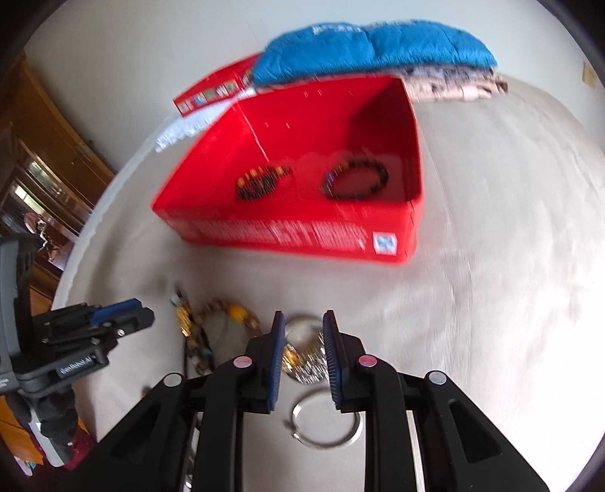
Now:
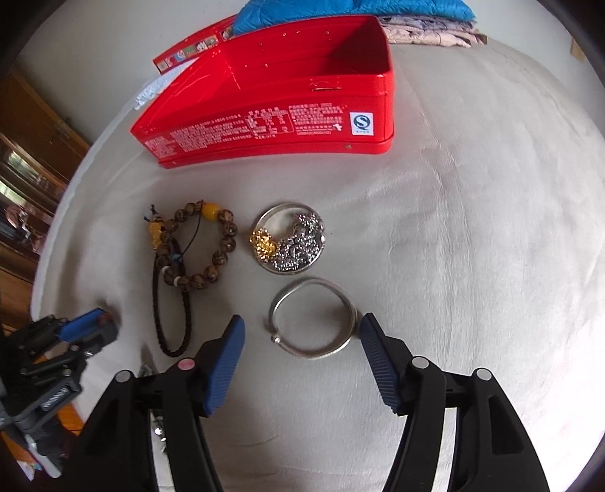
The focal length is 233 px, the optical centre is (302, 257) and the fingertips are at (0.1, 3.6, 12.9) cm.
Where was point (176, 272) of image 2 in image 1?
[206, 366]
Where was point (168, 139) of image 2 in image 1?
[191, 224]
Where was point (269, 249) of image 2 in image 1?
[292, 361]
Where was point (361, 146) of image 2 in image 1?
[383, 258]
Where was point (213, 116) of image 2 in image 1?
[236, 218]
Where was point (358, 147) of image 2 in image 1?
[380, 259]
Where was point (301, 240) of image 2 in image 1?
[320, 359]
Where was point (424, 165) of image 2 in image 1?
[441, 279]
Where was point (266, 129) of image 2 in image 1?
[290, 238]
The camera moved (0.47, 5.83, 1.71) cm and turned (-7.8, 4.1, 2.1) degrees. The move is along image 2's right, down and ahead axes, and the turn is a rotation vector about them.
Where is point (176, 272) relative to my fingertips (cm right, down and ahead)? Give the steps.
Match in image 1: (206, 366)
Lens distortion: too large to triangulate
Estimated depth ≈ 15.0 cm
Right of the camera ≈ -9.1 cm
Down from the camera ≈ 1.1 cm
From the fingertips = (right, down, depth) − fingertips = (-9.1, 1.1, 15.0) − (0.1, 3.6, 12.9) = (-9.2, -2.5, 2.1) cm
Between the fingers? no
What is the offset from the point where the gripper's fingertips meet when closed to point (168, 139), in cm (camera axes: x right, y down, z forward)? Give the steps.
Match in image 1: (191, 224)
Lens distortion: too large to triangulate
Estimated depth ≈ 17.1 cm
Right of the camera ≈ -12.5 cm
Down from the camera ≈ -11.1 cm
From the fingertips = (right, down, depth) − fingertips = (-12.5, -11.1, 17.1) − (0.1, 3.6, 12.9) = (-12.6, -14.7, 4.2) cm
Between the fingers? no
